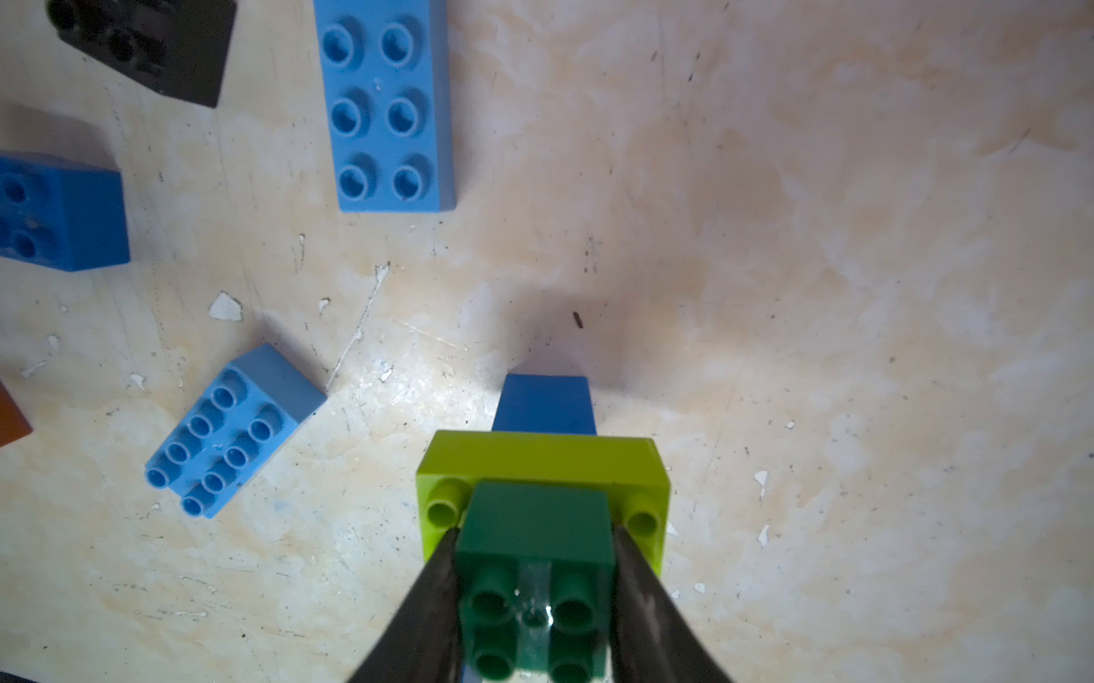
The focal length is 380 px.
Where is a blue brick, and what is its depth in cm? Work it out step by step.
Position in the image: (260, 399)
Opposite edges: (172, 490), (292, 365)
Size in the image = sqrt((292 - 172)^2 + (490 - 365)^2) = 173 px
Physical size: about 6.6 cm
Distance from the camera = focal length * physical size / size in the image = 380 * 6.6 / 173 = 14.5 cm
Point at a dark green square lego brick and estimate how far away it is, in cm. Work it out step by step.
Position in the image: (533, 546)
Opposite edges: (459, 579), (612, 585)
Size in the image = sqrt((612 - 459)^2 + (585 - 579)^2) = 153 px
Physical size: about 3.1 cm
Distance from the camera = focal length * physical size / size in the image = 380 * 3.1 / 153 = 7.7 cm
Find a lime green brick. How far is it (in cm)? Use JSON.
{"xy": [617, 465], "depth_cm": 10.1}
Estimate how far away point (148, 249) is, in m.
0.14
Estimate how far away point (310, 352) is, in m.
0.15
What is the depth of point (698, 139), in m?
0.12
